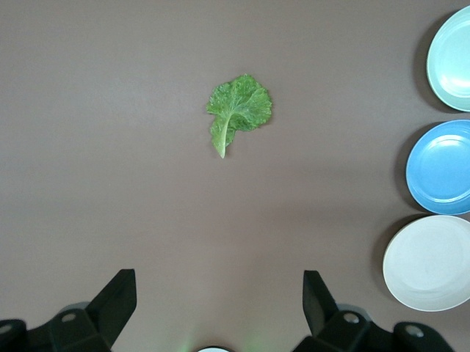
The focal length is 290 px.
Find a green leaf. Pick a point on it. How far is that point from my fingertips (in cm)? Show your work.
Where the fingertips would meet: at (219, 286), depth ~ 16.4 cm
Green leaf: at (240, 104), depth ~ 57.9 cm
Ahead = object depth - fingertip depth = 57.9 - 16.4 = 41.5 cm
Right of the fingertips ~ 1.7 cm
Down from the fingertips ~ -21.4 cm
Total distance = sqrt(ahead**2 + right**2 + down**2) = sqrt(41.5**2 + 1.7**2 + (-21.4)**2) = 46.7 cm
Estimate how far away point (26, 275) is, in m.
0.68
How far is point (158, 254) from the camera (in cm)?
65.9
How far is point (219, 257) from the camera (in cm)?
65.5
